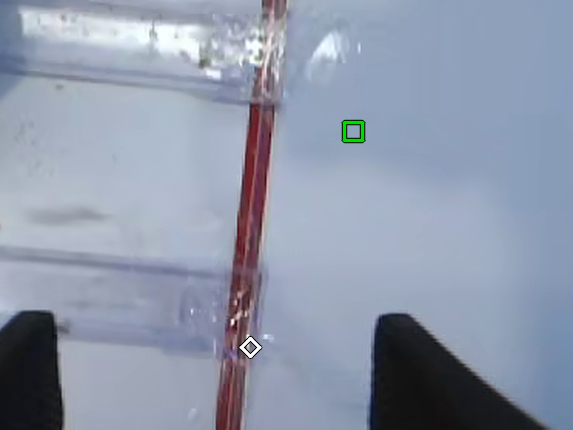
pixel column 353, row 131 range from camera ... 0.316 m
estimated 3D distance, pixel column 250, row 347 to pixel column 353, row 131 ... 0.100 m
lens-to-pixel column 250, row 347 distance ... 0.318 m
